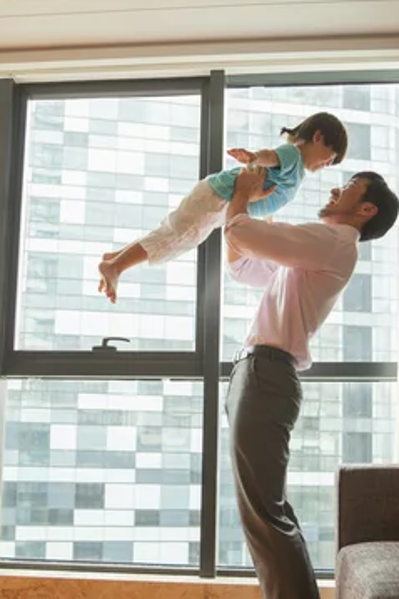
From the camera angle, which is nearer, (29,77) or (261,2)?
(261,2)

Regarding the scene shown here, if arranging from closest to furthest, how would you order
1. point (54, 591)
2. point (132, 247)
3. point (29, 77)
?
point (132, 247) → point (54, 591) → point (29, 77)

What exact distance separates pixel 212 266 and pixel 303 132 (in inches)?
29.8

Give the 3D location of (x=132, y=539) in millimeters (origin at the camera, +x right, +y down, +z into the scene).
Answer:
(-278, 999, 3005)

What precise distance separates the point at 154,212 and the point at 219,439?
103 centimetres

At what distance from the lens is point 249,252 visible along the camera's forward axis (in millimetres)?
2146

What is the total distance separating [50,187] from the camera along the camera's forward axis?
3.33 meters

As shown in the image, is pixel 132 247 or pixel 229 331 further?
pixel 229 331

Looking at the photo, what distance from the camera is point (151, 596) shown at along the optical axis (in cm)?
270

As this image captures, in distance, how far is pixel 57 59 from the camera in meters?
3.15

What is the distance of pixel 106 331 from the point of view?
317 centimetres

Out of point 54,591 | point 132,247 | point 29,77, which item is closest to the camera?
point 132,247

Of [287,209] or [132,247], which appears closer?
[132,247]

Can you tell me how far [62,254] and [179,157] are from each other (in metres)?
0.66

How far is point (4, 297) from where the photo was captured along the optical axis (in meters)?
3.19

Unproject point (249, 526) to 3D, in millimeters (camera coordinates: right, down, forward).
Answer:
(146, 662, 2107)

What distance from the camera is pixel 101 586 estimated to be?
8.99 feet

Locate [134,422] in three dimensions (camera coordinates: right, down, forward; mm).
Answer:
(-273, 519, 3078)

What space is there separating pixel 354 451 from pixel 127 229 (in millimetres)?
1352

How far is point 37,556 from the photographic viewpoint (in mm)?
3039

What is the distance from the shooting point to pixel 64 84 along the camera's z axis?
336 centimetres

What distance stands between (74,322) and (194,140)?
3.10 feet

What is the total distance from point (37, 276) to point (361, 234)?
1.52 meters
